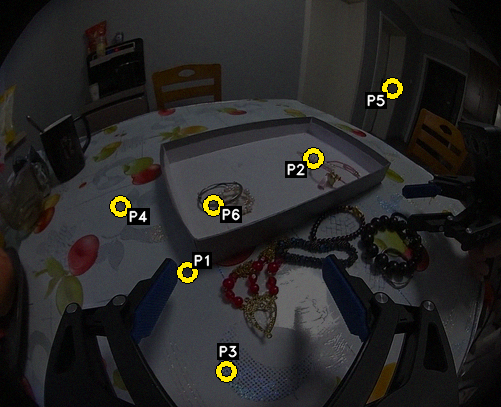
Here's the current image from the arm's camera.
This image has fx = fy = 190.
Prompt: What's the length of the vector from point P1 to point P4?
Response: ~13.4 centimeters

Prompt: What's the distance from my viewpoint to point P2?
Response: ~28.1 centimeters

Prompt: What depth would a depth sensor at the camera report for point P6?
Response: ~20.3 centimeters

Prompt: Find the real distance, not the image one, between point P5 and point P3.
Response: ~367.8 centimeters

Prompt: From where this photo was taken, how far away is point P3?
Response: ~9.3 centimeters

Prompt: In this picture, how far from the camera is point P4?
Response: ~20.2 centimeters

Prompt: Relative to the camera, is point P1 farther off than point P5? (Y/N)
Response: N

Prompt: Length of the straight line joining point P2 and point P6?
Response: ~17.2 centimeters

